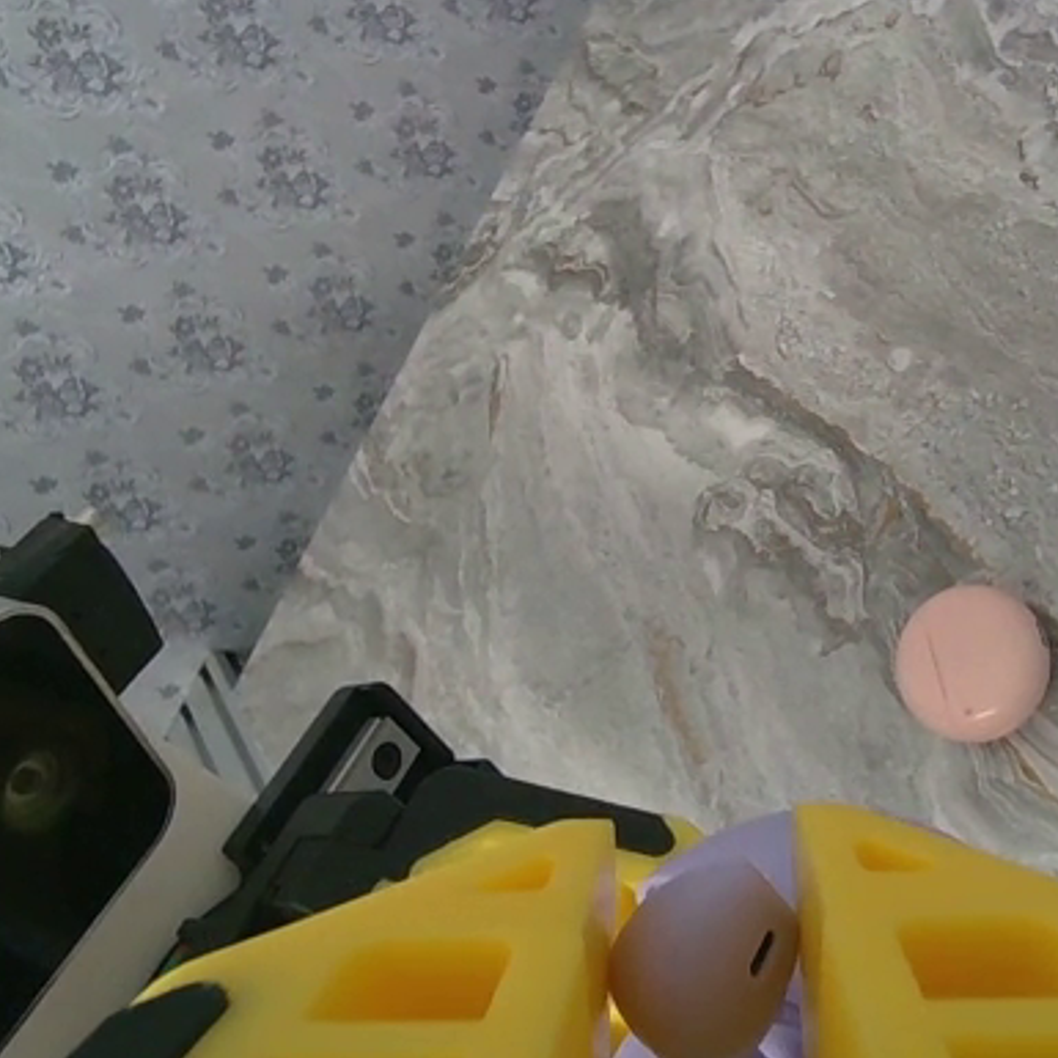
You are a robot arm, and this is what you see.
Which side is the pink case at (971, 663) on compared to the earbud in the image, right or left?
right
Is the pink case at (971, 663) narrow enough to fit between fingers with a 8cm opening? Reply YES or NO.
YES
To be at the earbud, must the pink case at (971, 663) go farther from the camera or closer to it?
closer
